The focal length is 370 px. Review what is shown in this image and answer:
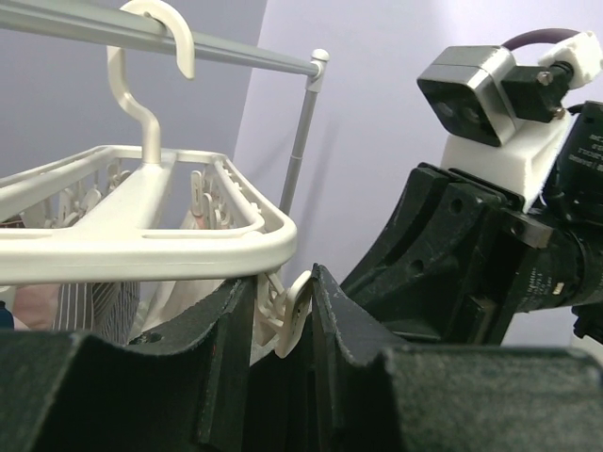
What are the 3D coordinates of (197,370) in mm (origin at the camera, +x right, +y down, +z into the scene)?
(-18, 25, 63)

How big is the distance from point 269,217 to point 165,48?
0.16 metres

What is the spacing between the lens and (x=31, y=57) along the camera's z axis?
435 mm

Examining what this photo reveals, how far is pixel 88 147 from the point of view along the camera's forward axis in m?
0.54

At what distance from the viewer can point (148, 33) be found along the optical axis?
0.22 metres

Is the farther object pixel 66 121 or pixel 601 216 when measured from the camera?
pixel 66 121

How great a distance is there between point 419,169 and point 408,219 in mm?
28

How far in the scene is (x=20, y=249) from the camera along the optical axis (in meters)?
0.10

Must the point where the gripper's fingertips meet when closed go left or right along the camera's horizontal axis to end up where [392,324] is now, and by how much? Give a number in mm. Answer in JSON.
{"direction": "right", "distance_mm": 52}

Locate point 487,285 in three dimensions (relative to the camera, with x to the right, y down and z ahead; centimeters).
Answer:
(9.1, 2.8, 17.8)

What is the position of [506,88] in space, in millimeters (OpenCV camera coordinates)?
(88, -60, 156)

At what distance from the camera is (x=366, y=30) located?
748 millimetres

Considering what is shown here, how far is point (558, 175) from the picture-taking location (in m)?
0.21

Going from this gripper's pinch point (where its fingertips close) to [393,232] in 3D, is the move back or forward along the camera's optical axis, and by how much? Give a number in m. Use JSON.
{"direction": "forward", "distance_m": 0.041}

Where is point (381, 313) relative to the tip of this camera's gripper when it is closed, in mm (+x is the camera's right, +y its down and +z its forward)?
(45, 24, 31)

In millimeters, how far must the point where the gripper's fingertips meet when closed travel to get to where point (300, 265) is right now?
819

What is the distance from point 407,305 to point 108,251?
136mm

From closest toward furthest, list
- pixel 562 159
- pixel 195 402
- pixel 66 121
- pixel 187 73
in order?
pixel 195 402, pixel 562 159, pixel 187 73, pixel 66 121

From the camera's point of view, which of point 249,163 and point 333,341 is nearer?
point 333,341

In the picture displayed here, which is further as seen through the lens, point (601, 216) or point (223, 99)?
point (223, 99)

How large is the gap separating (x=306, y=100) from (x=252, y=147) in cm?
32.5

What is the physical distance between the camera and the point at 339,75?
0.79m

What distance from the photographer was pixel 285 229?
0.453 ft

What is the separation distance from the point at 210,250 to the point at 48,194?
0.454 ft

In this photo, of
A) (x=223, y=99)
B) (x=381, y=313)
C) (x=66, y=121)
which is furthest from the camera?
(x=223, y=99)

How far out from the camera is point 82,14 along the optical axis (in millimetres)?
181

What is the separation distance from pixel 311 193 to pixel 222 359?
0.82m
